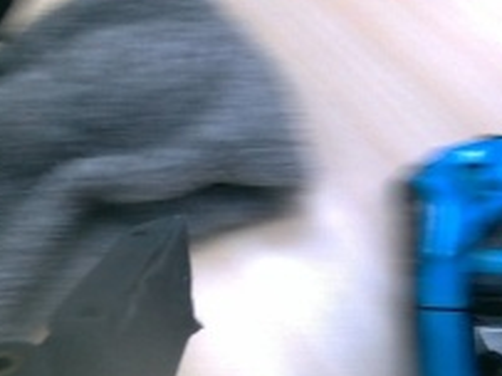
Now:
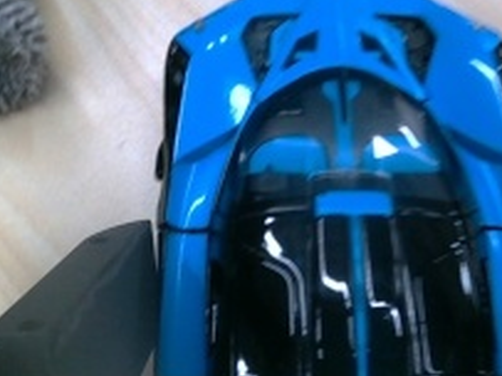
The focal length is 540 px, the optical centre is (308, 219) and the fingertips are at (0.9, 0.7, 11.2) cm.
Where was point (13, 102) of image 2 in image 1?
[279, 213]
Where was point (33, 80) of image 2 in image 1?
[298, 199]
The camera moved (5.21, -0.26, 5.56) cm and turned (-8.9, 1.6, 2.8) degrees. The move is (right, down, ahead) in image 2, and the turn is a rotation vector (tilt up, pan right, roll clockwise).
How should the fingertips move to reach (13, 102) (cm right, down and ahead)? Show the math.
In image 1: (279, 213)
Lens distortion: small
With the camera's turn undone = (279, 213) rotated by (8.9, -1.6, -2.8) degrees = (261, 130)
Parallax in x = 261 − 13 = 248 px
Pixels from centre = 261 − 308 = -47 px
Depth = (focal length × move right − pixels from centre × move ahead) / parallax = (540 × 5.21 − (-47) × 5.56) / 248 = (2813.4 − (-261.32)) / 248 = 3074.72 / 248 = 12.4 cm
Right of the camera = (x − centre x) × depth / focal length = (13 − 308) × 12.4 / 540 = -6.8 cm
Down from the camera = (y − centre y) × depth / focal length = (102 − 219) × 12.4 / 540 = -2.7 cm
Offset = (right, down, depth) − fingertips = (-6.8, -2.7, 12.4) − (0.9, 0.7, 11.2) = (-7.7, -3.4, 1.2) cm
Between the fingers? no
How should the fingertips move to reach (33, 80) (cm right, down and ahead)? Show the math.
In image 1: (298, 199)
Lens distortion: small
With the camera's turn undone = (298, 199) rotated by (8.9, -1.6, -2.8) degrees = (279, 115)
Parallax in x = 279 − 33 = 246 px
Pixels from centre = 279 − 308 = -29 px
Depth = (focal length × move right − pixels from centre × move ahead) / parallax = (540 × 5.21 − (-29) × 5.56) / 246 = (2813.4 − (-161.24)) / 246 = 2974.64 / 246 = 12.1 cm
Right of the camera = (x − centre x) × depth / focal length = (33 − 308) × 12.1 / 540 = -6.2 cm
Down from the camera = (y − centre y) × depth / focal length = (80 − 219) × 12.1 / 540 = -3.1 cm
Offset = (right, down, depth) − fingertips = (-6.2, -3.1, 12.1) − (0.9, 0.7, 11.2) = (-7.1, -3.8, 0.9) cm
Between the fingers? no
